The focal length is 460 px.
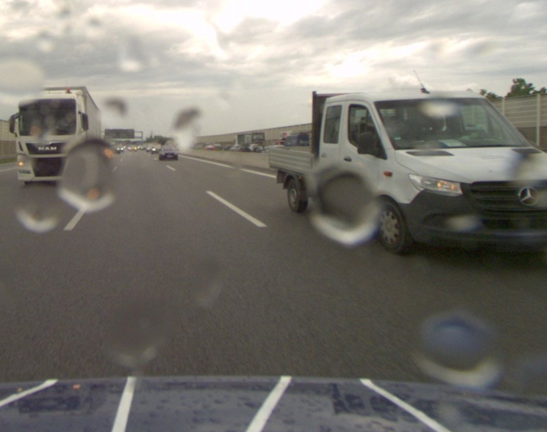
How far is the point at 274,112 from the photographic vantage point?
1138 cm

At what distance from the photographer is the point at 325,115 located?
9.97 metres

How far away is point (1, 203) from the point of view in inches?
464

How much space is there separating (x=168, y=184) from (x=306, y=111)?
753 centimetres

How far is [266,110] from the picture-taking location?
11.2 metres

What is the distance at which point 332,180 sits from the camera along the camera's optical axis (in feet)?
29.1

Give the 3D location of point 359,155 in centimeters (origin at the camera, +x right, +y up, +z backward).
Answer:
(148, 116, -920)

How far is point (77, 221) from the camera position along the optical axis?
910cm

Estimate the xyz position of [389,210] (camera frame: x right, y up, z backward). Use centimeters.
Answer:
(182, 16, -870)

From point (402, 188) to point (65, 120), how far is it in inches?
545

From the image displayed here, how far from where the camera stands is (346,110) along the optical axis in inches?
465

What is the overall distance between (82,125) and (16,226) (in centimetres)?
928

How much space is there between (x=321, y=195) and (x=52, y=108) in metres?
11.5

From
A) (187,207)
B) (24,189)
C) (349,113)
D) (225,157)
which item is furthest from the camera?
(225,157)

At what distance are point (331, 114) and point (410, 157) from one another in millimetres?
1736

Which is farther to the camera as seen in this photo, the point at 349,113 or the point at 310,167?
the point at 349,113

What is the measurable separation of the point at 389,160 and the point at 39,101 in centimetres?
1259

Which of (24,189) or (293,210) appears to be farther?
(24,189)

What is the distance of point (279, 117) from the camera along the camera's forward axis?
1104 centimetres

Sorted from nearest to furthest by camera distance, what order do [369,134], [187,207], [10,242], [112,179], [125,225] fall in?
1. [10,242]
2. [125,225]
3. [369,134]
4. [187,207]
5. [112,179]

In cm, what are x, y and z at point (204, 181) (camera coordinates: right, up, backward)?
(-280, 136, -1861)

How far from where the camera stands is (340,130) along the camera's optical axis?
11.9 meters
